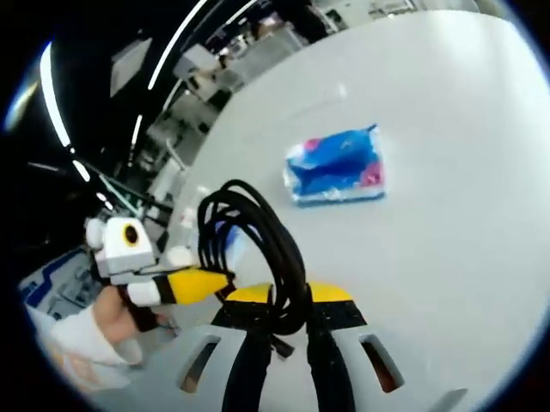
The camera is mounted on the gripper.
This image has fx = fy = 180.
less depth (the spot at pixel (392, 147) vs the spot at pixel (254, 149))	The spot at pixel (392, 147)
deeper object, the spot at pixel (180, 131) vs the spot at pixel (205, 306)	The spot at pixel (180, 131)
range to the spot at pixel (411, 86)	204 mm
the spot at pixel (243, 52) observed depth	2509 mm
